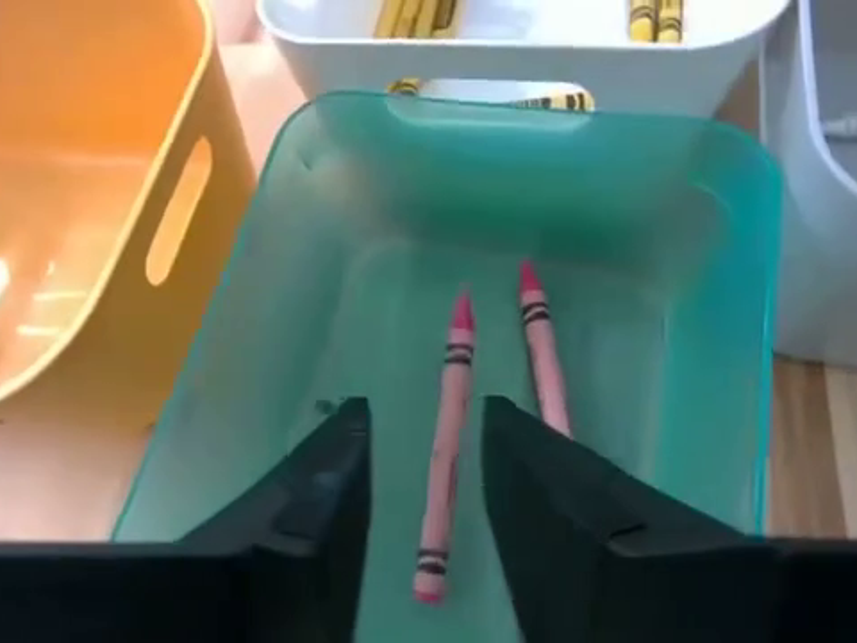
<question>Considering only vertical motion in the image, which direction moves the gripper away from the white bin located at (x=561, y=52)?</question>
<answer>Down.</answer>
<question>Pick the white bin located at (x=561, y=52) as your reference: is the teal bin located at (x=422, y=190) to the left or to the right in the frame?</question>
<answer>Left.</answer>
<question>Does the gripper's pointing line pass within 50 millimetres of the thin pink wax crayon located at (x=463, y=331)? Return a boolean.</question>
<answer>True</answer>
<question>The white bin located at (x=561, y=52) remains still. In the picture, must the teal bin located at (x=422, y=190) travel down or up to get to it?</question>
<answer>Up.</answer>
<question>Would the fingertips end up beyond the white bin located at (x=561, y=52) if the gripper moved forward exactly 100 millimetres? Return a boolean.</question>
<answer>True</answer>
